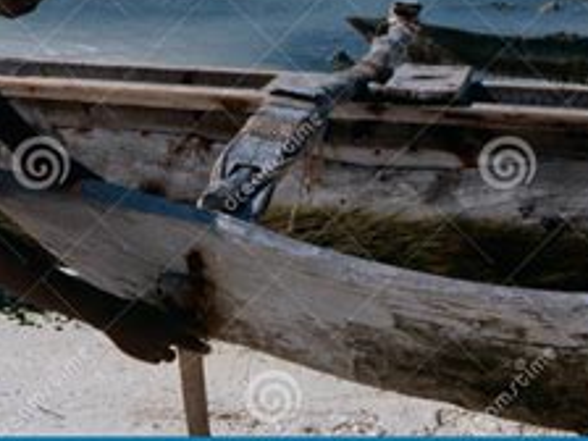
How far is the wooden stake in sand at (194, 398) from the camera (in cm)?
342.8
